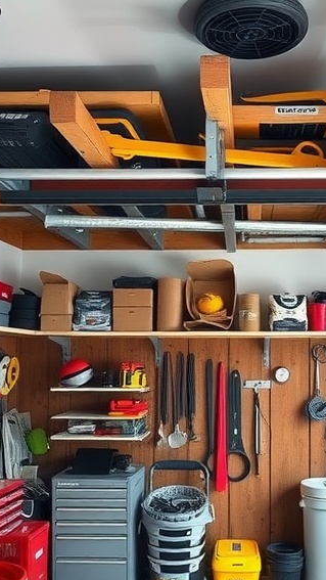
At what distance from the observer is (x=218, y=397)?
19.0ft

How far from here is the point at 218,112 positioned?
2.68m

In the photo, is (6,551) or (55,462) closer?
(6,551)

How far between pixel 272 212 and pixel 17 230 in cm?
194

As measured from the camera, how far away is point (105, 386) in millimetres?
5717

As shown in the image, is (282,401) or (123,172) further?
(282,401)

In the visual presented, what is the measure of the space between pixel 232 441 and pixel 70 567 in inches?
52.2

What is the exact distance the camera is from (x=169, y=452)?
5.84m

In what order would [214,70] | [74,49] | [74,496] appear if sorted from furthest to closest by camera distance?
[74,496] → [74,49] → [214,70]

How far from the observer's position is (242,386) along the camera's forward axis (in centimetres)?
581

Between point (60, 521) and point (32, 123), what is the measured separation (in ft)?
9.84

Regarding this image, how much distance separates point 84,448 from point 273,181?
126 inches

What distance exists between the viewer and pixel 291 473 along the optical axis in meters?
5.77

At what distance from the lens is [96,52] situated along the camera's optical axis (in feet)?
9.63

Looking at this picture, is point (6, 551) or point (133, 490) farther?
point (133, 490)

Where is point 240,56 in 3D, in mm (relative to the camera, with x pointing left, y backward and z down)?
(-271, -2820, -816)

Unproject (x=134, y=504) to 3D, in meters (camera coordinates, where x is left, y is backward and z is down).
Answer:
(0.17, -5.39, 1.34)

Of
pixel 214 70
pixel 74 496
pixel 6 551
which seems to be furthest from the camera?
pixel 74 496

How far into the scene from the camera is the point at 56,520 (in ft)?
17.2

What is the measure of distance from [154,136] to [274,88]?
570 mm

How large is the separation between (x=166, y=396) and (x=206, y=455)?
50cm

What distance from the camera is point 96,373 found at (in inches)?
233

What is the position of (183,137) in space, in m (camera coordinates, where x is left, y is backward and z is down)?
(-0.10, -4.22, -0.79)
